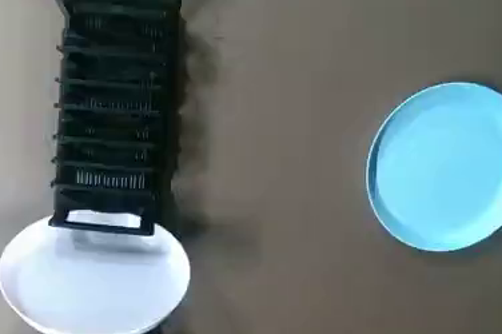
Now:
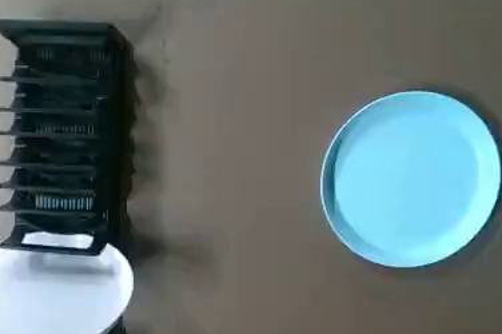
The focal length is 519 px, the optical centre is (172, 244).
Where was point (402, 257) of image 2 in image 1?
[436, 240]
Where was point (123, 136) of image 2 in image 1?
[172, 114]
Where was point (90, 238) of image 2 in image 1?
[137, 217]
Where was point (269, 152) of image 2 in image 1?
[315, 136]
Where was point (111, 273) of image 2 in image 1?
[158, 253]
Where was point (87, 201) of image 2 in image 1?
[138, 179]
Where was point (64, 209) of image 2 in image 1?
[115, 187]
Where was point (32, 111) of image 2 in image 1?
[83, 83]
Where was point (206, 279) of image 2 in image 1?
[246, 261]
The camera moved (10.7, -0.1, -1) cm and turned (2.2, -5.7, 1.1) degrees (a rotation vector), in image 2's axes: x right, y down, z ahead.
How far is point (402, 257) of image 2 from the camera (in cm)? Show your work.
Same point in image 1: (436, 240)
Lens distortion: small
Without the rotation = (436, 240) rotated by (-2.2, 5.7, -1.1) degrees = (505, 254)
Parallax in x = 505 - 402 = 103 px
Pixels from centre = 505 - 172 = 333 px
Depth = (focal length * move right - pixels from centre * move ahead) / parallax = (519 * 10.7 - 333 * (-1)) / 103 = (5553.3 - (-333)) / 103 = 5886.3 / 103 = 57.1 cm
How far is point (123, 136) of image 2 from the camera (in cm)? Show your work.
Same point in image 1: (172, 114)
Lens distortion: small
Without the rotation = (172, 114) rotated by (-2.2, 5.7, -1.1) degrees = (221, 134)
Parallax in x = 221 - 123 = 98 px
Pixels from centre = 221 - 172 = 49 px
Depth = (focal length * move right - pixels from centre * move ahead) / parallax = (519 * 10.7 - 49 * (-1)) / 98 = (5553.3 - (-49)) / 98 = 5602.3 / 98 = 57.2 cm
